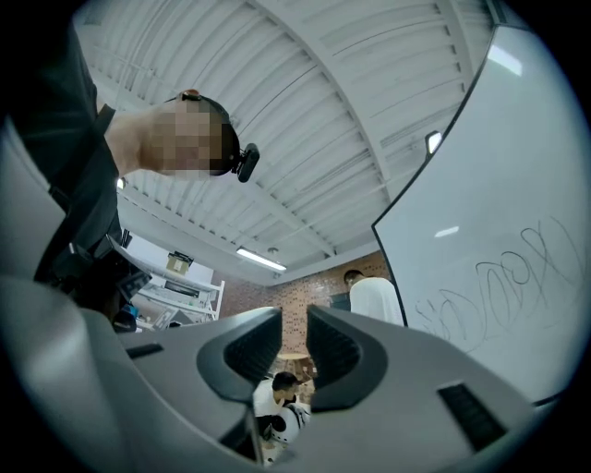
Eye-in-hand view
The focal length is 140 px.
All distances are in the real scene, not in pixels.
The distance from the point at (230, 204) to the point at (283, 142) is 1.3 m.
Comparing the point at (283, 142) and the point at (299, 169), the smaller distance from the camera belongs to the point at (283, 142).
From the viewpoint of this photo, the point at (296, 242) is 3.0 m away.
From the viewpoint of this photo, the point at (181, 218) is 2.3 m away.
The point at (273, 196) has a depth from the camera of 2.0 m.
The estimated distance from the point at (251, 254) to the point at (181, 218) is 1.6 m.
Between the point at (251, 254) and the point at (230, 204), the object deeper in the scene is the point at (251, 254).
